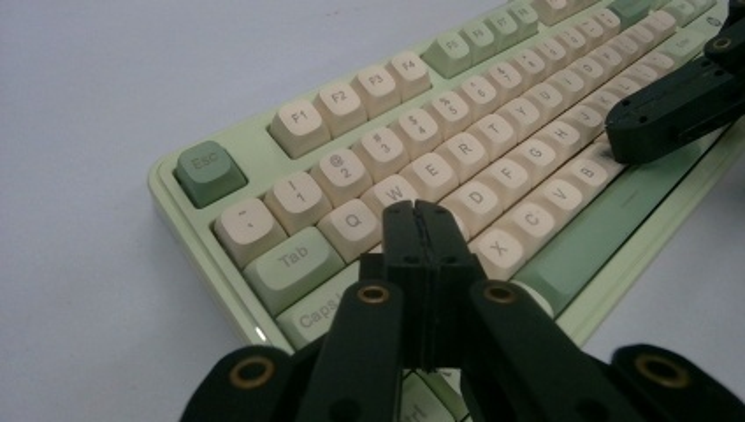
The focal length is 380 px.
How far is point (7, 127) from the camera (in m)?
0.180
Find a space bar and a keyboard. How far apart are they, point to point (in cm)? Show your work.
Space bar: at (563, 268), depth ≈ 13.0 cm
Keyboard: at (459, 127), depth ≈ 16.0 cm
Offset in the image plane ≈ 6.2 cm
Depth offset = 16.0 - 13.0 = 3.0 cm
Straight-line distance = sqrt(offset in the image plane^2 + depth offset^2) = sqrt(6.2^2 + 3.0^2) = 6.9 cm
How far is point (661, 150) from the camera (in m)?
0.148
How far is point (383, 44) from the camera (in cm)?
24.1
